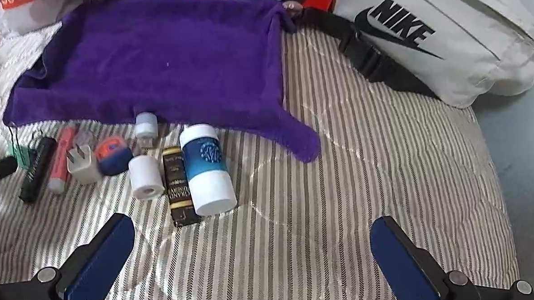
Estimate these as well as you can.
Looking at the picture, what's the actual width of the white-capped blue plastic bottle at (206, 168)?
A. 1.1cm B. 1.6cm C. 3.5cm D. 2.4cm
C
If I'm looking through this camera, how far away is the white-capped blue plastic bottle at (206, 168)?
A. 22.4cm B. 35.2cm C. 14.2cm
A
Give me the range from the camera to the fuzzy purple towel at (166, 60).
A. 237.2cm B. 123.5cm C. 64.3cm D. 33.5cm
D
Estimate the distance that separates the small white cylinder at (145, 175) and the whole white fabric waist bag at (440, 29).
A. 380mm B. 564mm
A
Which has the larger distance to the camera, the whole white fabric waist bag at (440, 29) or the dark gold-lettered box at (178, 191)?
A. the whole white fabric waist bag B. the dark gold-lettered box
A
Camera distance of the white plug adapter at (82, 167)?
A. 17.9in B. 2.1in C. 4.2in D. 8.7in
D
